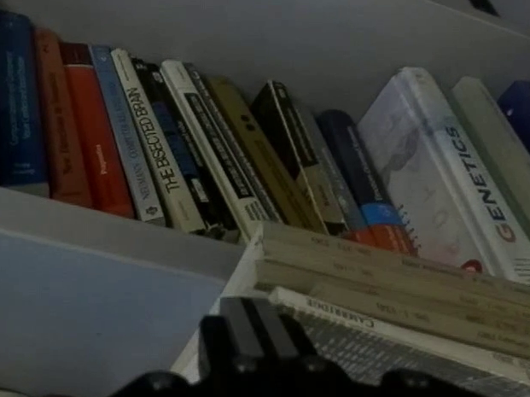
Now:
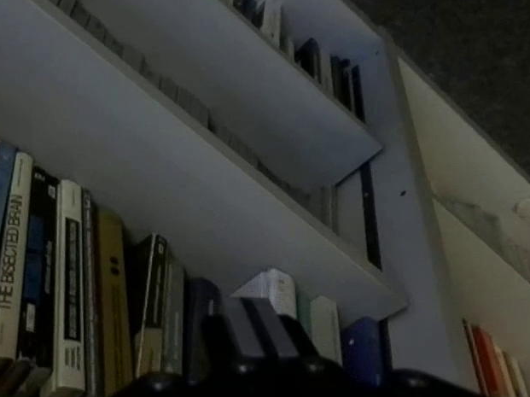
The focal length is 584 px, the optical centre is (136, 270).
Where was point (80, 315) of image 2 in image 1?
[242, 174]
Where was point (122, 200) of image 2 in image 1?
[227, 59]
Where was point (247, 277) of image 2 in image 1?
[377, 88]
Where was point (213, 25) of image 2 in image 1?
out of view
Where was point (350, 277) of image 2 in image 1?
[490, 43]
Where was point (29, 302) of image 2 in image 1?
[191, 178]
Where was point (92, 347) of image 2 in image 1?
[267, 198]
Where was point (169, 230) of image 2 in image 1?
[280, 72]
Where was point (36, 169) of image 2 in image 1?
[134, 60]
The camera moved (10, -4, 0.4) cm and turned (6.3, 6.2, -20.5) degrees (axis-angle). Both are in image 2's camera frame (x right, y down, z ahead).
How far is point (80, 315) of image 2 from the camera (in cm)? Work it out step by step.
In image 1: (242, 174)
Lens distortion: small
Corrected for the turn = (242, 174) rotated by (-6.3, -6.2, 20.5) degrees = (193, 270)
Disparity in x = 193 - 80 = 113 px
Pixels from centre = 193 - 136 = 57 px
Depth = (focal length * move right - pixels from centre * move ahead) / disparity = (584 * 10 - 57 * 0.4) / 113 = (5840 - 22.8) / 113 = 5817.2 / 113 = 51.5 cm
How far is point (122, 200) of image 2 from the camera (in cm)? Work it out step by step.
In image 1: (227, 59)
Lens distortion: small
Corrected for the turn = (227, 59) rotated by (-6.3, -6.2, 20.5) degrees = (216, 162)
Disparity in x = 216 - 122 = 94 px
Pixels from centre = 216 - 136 = 80 px
Depth = (focal length * move right - pixels from centre * move ahead) / disparity = (584 * 10 - 80 * 0.4) / 94 = (5840 - 32) / 94 = 5808 / 94 = 61.8 cm
